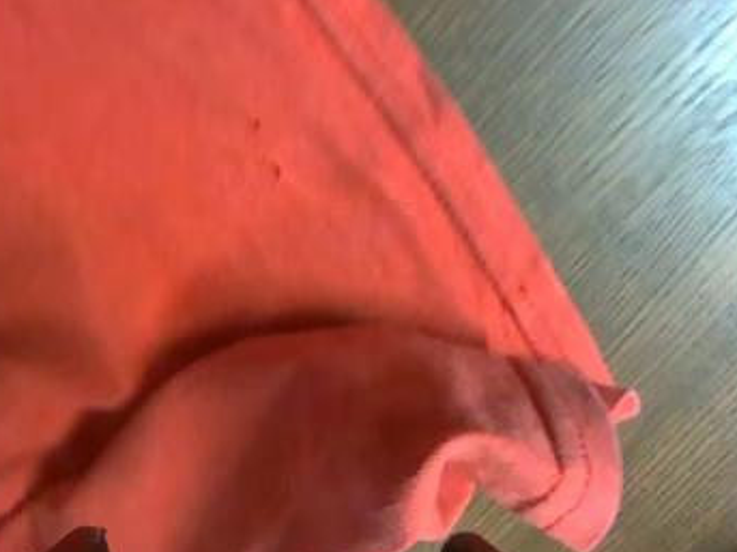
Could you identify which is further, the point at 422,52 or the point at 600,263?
the point at 600,263

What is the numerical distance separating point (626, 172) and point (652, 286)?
3.3 cm

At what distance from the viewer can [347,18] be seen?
0.548 feet

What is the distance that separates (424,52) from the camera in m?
0.17

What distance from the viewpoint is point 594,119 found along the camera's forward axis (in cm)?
18.1

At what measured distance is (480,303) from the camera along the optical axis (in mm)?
192

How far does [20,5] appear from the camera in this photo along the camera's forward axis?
15.8 centimetres

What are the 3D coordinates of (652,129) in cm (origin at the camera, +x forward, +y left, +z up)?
(18.4, -6.9, 3.6)

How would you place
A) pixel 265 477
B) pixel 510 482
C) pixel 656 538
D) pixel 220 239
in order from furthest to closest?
pixel 656 538
pixel 220 239
pixel 265 477
pixel 510 482

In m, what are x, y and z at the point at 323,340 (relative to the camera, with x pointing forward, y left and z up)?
(0.170, 0.011, -0.016)

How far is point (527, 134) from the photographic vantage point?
181 mm

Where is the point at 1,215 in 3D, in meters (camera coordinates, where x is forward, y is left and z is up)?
(0.173, 0.097, 0.016)

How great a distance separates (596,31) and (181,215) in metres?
0.11

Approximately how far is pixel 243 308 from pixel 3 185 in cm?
7.1

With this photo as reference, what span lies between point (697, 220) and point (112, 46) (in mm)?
154

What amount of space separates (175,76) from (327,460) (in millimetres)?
98

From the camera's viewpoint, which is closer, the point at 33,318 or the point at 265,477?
the point at 265,477

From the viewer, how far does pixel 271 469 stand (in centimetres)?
16.0

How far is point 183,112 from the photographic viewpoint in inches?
6.70

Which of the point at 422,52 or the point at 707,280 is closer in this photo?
the point at 422,52

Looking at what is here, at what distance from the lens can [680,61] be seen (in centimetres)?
17.9

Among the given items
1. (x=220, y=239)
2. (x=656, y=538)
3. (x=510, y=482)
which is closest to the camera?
(x=510, y=482)

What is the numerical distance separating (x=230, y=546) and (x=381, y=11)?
0.13 meters
